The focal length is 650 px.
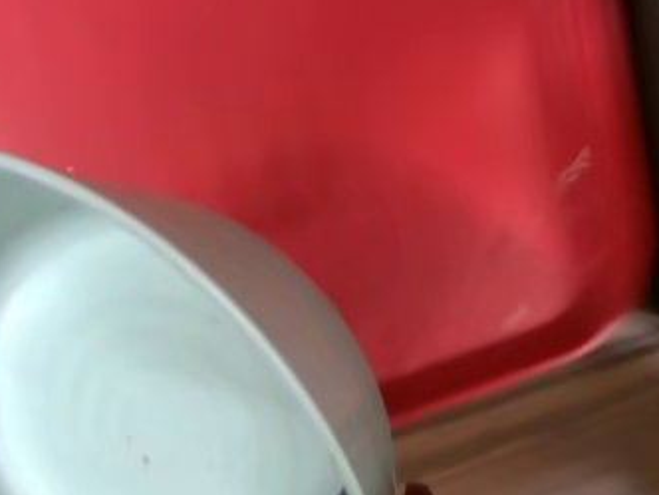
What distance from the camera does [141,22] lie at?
0.23 metres

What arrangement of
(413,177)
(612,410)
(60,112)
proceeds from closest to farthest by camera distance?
(60,112)
(413,177)
(612,410)

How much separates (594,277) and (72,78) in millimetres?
211

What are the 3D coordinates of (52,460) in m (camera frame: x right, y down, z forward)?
(-0.054, 0.042, 0.130)

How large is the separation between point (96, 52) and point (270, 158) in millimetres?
66

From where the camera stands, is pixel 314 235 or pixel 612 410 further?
pixel 612 410

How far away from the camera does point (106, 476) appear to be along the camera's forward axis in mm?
129

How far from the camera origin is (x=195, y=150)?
23.3 cm

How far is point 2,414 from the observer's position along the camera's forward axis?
131 millimetres

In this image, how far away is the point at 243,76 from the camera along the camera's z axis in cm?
23.4

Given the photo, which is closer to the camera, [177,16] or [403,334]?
[177,16]

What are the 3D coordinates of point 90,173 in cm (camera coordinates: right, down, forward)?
(-8.0, -2.4, 22.8)

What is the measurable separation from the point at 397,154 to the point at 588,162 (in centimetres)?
8.2

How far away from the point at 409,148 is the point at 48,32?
5.03 inches

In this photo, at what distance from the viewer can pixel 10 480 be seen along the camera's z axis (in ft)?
0.43

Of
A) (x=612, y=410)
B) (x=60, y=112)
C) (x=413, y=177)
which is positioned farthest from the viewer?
(x=612, y=410)

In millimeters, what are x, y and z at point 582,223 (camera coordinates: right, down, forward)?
(106, -10, 261)

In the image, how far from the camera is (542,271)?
0.856 feet

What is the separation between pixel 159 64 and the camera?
22.9cm

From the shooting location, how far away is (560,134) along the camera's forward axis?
10.09 inches

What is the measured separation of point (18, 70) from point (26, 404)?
13.3cm

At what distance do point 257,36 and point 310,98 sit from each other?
0.03 metres

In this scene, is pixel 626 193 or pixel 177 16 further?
pixel 626 193
